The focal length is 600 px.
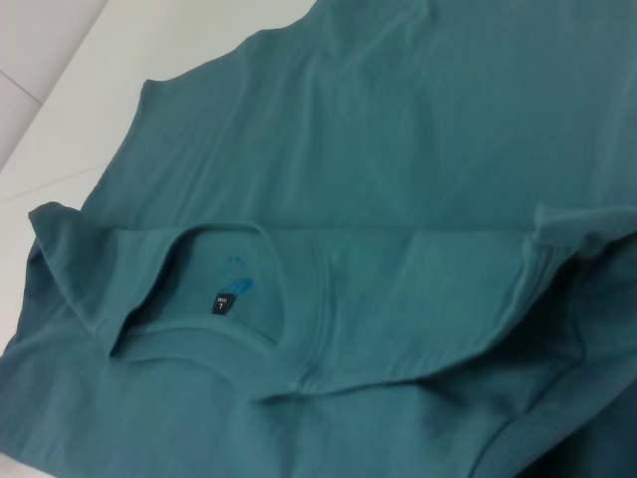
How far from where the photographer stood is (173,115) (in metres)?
0.595

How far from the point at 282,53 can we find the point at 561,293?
0.369 metres

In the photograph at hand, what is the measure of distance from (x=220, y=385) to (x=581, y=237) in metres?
0.199

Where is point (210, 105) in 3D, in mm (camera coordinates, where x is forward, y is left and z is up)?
(557, 105, 126)

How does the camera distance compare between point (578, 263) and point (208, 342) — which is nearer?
point (578, 263)

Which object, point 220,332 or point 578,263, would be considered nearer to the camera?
point 578,263

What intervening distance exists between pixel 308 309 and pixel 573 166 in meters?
0.149

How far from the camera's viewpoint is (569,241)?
24.7 centimetres

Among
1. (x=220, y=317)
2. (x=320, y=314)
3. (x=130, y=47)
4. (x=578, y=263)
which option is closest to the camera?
(x=578, y=263)

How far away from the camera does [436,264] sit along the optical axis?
0.279 m

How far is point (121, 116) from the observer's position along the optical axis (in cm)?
70.5

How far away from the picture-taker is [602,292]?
0.227m

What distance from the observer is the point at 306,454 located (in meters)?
0.270

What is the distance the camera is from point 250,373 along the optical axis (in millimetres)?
320

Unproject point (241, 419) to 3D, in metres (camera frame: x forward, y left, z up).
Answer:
(0.303, 0.042, -0.089)

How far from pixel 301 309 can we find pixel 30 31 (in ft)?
2.791

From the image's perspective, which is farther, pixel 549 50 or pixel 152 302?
pixel 152 302

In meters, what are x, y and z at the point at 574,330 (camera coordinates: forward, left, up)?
(0.227, -0.093, -0.033)

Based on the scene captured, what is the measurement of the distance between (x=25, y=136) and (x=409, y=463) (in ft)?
2.856

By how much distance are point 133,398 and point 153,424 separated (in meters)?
0.030

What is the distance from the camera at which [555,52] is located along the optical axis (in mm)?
332

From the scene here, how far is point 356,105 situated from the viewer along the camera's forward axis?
41.4cm

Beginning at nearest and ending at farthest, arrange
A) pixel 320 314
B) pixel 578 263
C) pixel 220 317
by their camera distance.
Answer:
pixel 578 263 < pixel 320 314 < pixel 220 317
